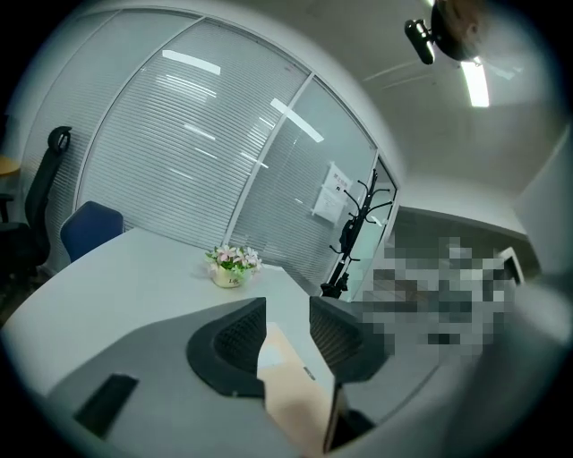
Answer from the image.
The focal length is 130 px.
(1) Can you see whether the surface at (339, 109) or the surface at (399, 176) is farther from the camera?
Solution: The surface at (399, 176).
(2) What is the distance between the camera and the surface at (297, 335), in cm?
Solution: ~37.6 centimeters.
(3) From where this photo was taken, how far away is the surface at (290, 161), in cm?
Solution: ~86.0 centimeters.
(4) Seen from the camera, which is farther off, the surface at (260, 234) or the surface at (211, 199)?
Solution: The surface at (260, 234).
